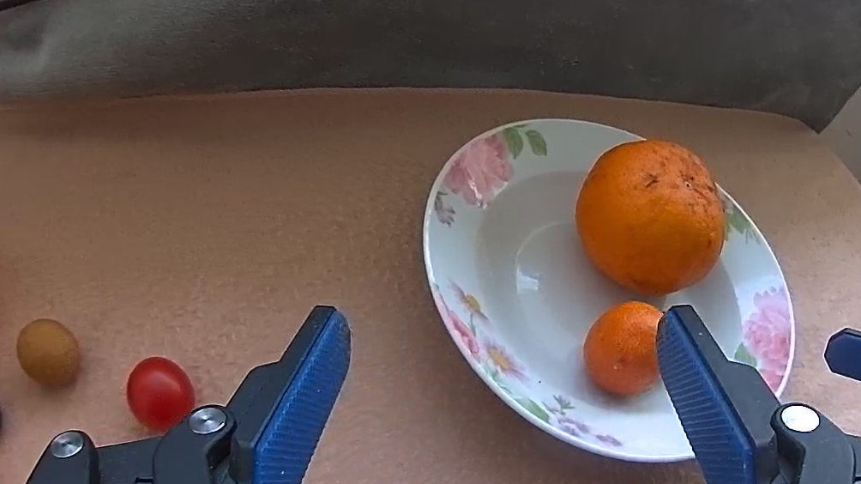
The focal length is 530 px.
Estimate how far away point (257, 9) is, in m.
0.202
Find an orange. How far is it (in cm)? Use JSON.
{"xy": [649, 210], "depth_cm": 20.9}
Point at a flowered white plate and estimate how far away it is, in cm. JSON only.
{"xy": [515, 287], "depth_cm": 22.1}
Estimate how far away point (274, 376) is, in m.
0.085
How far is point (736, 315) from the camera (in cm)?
23.2
